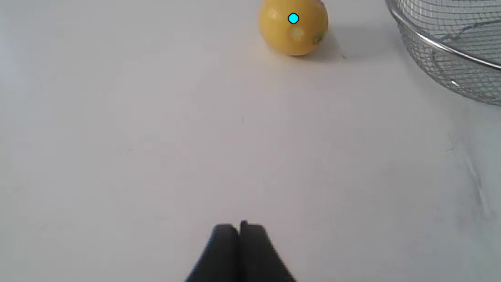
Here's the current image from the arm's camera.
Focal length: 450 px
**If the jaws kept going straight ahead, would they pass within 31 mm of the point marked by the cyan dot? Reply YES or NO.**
NO

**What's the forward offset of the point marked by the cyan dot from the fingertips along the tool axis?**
271 mm

